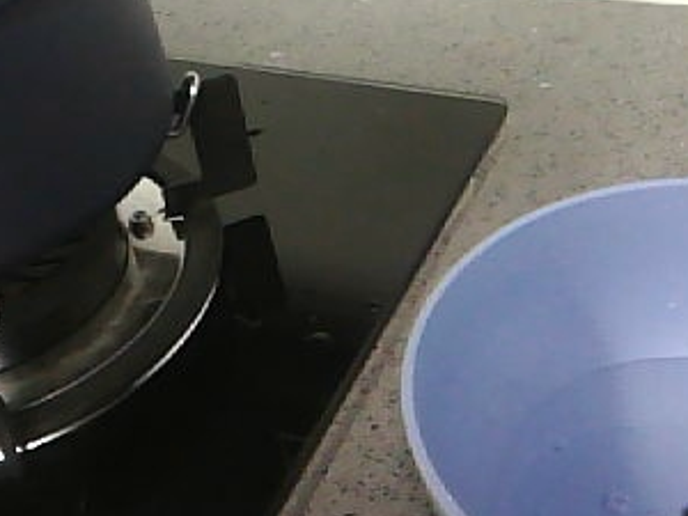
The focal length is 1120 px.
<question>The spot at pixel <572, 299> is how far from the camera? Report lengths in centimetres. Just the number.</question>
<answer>31.7</answer>
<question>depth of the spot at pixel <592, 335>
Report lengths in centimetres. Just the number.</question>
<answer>32.3</answer>
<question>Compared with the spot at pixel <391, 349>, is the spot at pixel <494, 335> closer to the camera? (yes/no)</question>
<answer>Yes</answer>
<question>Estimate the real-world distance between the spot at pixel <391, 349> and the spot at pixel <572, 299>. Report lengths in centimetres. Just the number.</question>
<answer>8.2</answer>
